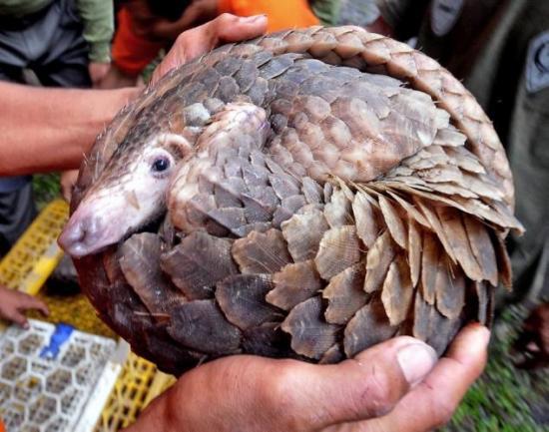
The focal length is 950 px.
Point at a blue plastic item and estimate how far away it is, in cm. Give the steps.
Position in the image: (57, 340)
Opposite edges: (45, 357), (68, 324)
Span in the image = sqrt((68 - 45)**2 + (357 - 324)**2) = 40 px
Physical span ~ 6.0 cm
Distance from the camera = focal length * physical span / span in the image = 950 * 6.0 / 40 = 142.5 cm
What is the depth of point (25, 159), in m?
1.13
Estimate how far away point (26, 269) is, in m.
1.55
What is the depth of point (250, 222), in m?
0.81
